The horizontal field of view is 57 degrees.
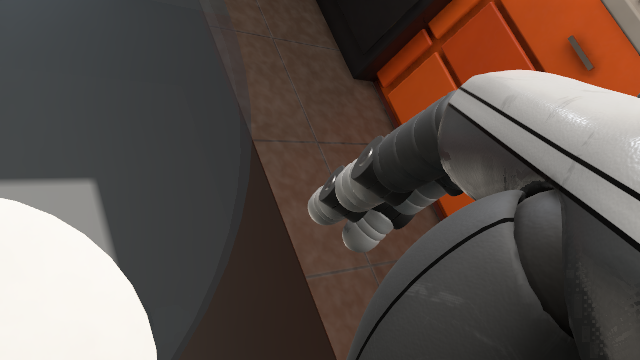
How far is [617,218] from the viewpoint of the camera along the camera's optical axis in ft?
0.23

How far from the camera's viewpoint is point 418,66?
2.19 meters

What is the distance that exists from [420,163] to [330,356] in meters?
0.51

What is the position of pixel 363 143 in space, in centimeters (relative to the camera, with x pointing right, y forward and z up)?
(15.6, 210.7, 13.1)

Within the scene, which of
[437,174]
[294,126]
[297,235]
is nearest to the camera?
[437,174]

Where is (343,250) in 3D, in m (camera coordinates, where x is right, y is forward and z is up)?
(0.070, 1.751, -0.211)

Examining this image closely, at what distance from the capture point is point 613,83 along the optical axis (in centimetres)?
166.9

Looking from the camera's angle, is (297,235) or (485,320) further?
(297,235)

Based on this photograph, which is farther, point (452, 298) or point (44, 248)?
point (44, 248)

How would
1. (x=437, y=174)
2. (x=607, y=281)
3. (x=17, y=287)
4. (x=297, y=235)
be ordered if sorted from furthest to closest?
(x=297, y=235) > (x=17, y=287) > (x=437, y=174) > (x=607, y=281)

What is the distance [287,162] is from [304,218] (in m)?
0.20

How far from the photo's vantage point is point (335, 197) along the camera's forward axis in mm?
193

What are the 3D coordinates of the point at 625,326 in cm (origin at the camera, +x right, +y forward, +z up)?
(3.3, 6.4, -1.6)

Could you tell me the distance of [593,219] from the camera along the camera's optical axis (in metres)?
0.07

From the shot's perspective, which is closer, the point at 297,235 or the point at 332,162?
the point at 297,235

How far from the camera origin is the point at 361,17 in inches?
88.01

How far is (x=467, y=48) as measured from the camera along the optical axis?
2011mm

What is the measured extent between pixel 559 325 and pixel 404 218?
0.13 meters

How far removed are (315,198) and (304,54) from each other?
6.653ft

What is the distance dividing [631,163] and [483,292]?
2.5 cm

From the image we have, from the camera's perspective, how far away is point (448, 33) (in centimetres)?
209.5

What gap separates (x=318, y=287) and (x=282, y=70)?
811 millimetres

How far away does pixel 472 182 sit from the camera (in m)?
0.11
